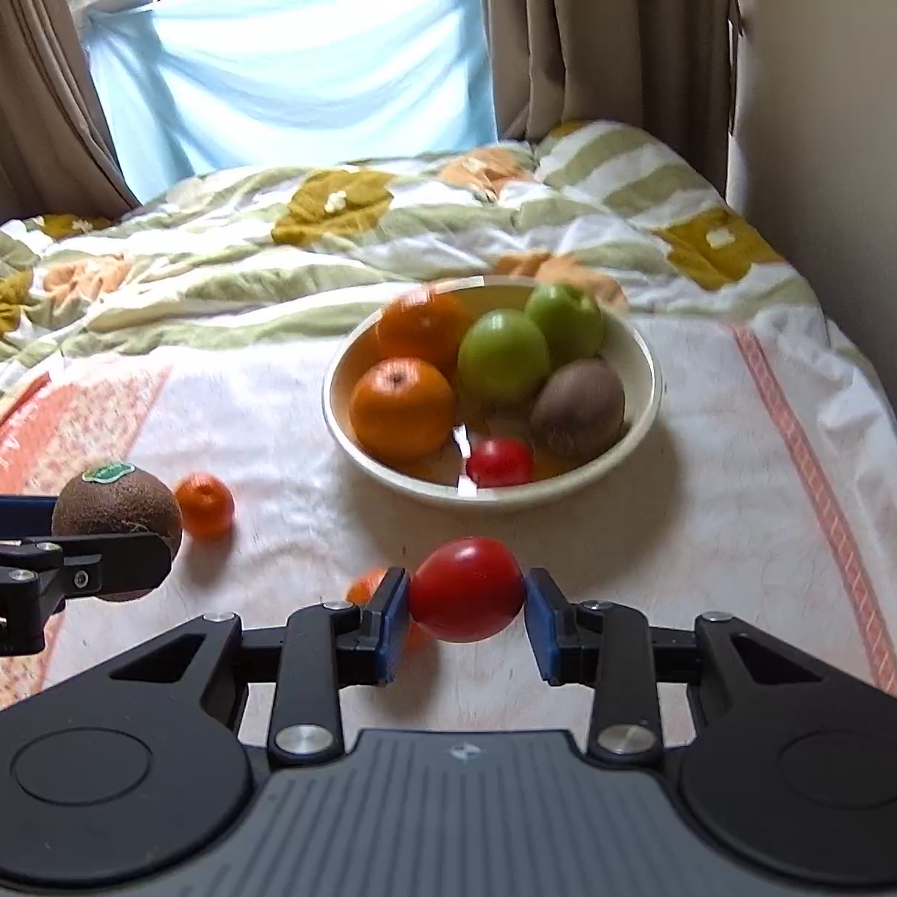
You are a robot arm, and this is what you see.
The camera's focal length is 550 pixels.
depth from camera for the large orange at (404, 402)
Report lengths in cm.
~28.9 cm

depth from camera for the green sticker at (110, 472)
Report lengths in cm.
~16.7 cm

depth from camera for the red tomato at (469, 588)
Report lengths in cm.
~13.0 cm

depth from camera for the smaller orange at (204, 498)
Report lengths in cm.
~28.1 cm

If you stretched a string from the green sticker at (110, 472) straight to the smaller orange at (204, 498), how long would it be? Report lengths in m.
~0.117 m

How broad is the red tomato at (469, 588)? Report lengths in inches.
~1.2 in

